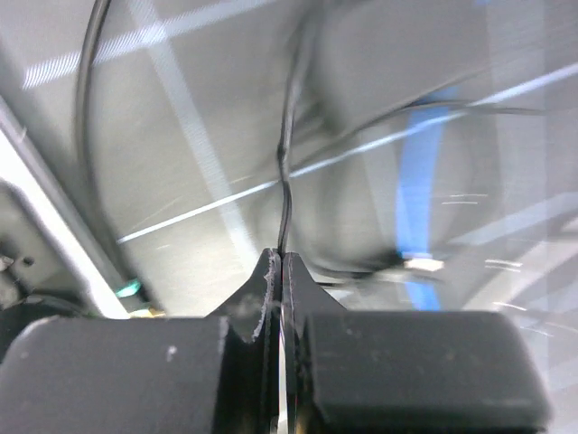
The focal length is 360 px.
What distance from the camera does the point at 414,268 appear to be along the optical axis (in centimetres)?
27.4

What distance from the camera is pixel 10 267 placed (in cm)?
22.0

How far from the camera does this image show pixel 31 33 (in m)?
0.181

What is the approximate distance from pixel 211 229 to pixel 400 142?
0.139 meters

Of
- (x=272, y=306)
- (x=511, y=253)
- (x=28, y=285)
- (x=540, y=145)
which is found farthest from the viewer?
(x=511, y=253)

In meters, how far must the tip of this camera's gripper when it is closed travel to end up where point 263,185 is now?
0.093

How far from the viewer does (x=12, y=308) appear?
0.725ft

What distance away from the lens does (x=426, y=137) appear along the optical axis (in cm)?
23.9

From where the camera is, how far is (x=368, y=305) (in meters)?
0.281

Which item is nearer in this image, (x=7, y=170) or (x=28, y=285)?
(x=7, y=170)

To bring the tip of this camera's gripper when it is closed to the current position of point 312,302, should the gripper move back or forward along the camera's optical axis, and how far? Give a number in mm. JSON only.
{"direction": "back", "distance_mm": 57}

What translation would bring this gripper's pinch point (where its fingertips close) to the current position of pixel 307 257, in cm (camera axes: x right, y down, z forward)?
(1.6, 0.9, 10.8)

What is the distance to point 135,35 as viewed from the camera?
0.622 ft

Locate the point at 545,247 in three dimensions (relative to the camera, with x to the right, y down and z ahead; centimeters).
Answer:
(21.2, 2.4, 29.1)

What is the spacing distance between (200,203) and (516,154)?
8.94 inches

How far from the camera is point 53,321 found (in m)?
0.034

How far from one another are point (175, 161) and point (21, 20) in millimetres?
101

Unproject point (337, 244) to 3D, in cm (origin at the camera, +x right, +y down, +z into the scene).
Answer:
(3.4, 1.8, 25.7)

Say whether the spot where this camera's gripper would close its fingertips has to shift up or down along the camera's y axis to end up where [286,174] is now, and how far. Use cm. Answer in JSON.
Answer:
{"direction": "up", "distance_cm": 4.7}

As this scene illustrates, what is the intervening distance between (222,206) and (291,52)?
103mm

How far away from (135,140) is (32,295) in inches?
4.83

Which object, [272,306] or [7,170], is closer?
[272,306]

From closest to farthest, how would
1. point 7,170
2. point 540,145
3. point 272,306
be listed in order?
point 272,306, point 7,170, point 540,145

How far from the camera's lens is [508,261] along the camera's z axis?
0.290 metres

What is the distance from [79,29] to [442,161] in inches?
9.23

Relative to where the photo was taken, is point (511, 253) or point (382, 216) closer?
point (382, 216)

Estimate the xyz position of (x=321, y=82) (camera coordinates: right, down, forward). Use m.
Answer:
(0.019, -0.083, 0.215)
